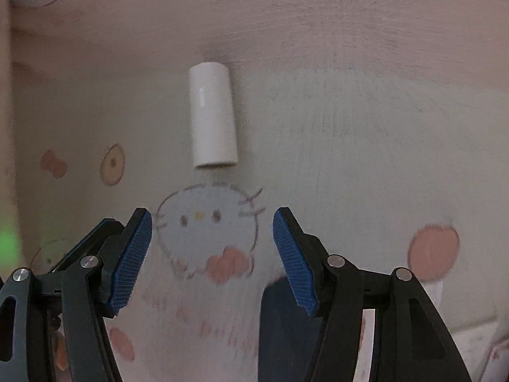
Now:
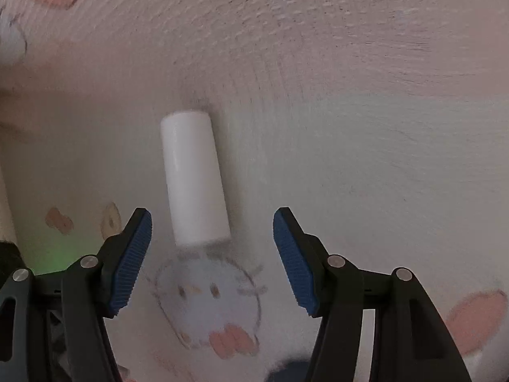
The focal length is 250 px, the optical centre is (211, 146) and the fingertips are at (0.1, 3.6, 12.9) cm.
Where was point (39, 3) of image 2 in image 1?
out of view
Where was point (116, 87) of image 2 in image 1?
[143, 39]
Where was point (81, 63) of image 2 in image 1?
[117, 13]
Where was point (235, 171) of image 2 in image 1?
[245, 115]
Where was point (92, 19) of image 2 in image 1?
out of view
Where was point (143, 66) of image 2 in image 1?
[177, 23]
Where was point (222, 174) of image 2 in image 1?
[233, 117]
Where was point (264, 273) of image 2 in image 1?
[264, 195]
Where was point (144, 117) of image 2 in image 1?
[162, 70]
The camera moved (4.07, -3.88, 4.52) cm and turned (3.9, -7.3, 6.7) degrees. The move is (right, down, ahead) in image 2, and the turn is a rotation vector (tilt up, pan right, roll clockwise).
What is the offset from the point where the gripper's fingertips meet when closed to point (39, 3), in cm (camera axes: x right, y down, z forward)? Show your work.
Same point in image 1: out of view, so can't triangulate
Depth ~ 14.1 cm
Right of the camera ~ -13.9 cm
Down from the camera ~ -11.5 cm
From the fingertips = (right, down, depth) - fingertips = (-13.9, -11.5, 14.1) - (0.1, 3.6, 12.9) = (-14.0, -15.1, 1.2) cm
Between the fingers? no
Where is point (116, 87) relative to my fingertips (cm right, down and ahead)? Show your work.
Same point in image 1: (143, 39)
Lens distortion: large, but it mostly cancels out here
Corrected for the turn = (143, 39) rotated by (-3.9, 7.3, -6.7) degrees = (167, 68)
Shift in x = 167 - 116 = 51 px
Pixels from centre = 167 - 211 = -44 px
Depth = (focal length * move right - pixels from centre * move ahead) / shift = (250 * 4.07 - (-44) * 4.52) / 51 = (1017.5 - (-198.88)) / 51 = 1216.38 / 51 = 23.9 cm
Right of the camera ~ -9.8 cm
Down from the camera ~ -6.1 cm
From the fingertips = (right, down, depth) - fingertips = (-9.8, -6.1, 23.9) - (0.1, 3.6, 12.9) = (-9.9, -9.7, 11.0) cm
Between the fingers? no
